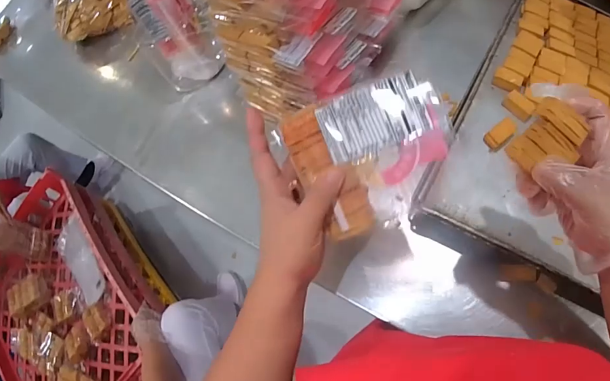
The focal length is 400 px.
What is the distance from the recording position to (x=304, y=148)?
1.027 ft

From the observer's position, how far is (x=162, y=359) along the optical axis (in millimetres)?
739

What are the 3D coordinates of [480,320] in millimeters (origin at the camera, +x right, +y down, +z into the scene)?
(179, 134, 371)

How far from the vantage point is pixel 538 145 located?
23.5 cm

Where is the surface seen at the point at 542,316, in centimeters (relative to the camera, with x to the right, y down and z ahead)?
(24.9, 13.0, 35.5)

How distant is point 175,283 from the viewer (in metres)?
1.303

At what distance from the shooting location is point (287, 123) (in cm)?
31.6

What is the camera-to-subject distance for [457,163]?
16.27 inches

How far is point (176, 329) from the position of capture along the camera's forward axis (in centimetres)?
84.5

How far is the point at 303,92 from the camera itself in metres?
0.402

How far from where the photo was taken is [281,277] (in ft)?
1.004

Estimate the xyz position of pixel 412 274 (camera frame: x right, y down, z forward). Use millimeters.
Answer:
(115, 90, 414)
